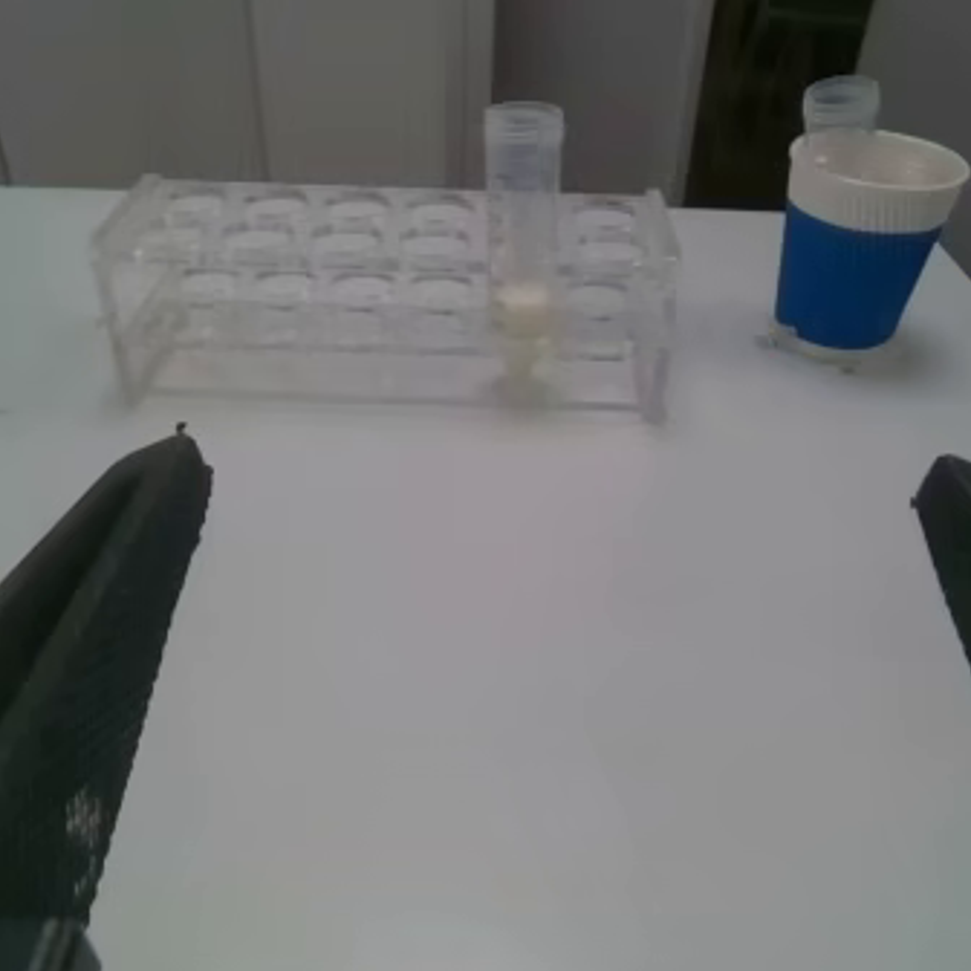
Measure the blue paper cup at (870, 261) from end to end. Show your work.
Real size ≈ 10.0 cm
Edge pixels: (862, 355), (882, 134)
Apparent size = √((882 − 862)² + (355 − 134)²) = 222 px
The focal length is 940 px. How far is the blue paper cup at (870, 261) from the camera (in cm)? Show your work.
Distance from the camera = focal length × real size / apparent size = 940 × 10.0 / 222 = 42.3 cm
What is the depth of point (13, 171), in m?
1.406
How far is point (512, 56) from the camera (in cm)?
120.8
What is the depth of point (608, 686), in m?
0.298
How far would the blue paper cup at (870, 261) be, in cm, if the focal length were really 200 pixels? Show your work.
Distance from the camera = focal length × real size / apparent size = 200 × 10.0 / 222 = 9.0 cm
